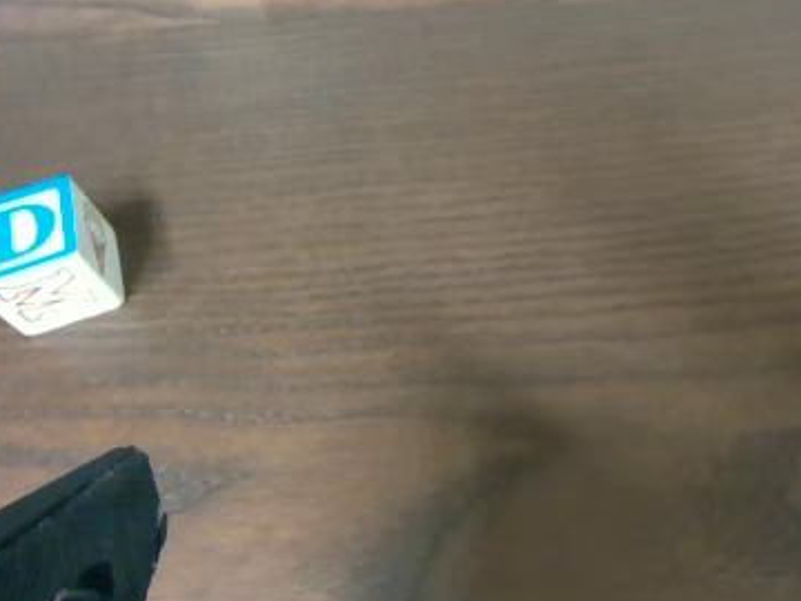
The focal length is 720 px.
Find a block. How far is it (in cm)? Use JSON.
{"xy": [43, 274], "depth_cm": 19.4}
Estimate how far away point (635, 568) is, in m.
0.177
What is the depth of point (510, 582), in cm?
17.6
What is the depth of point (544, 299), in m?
0.218
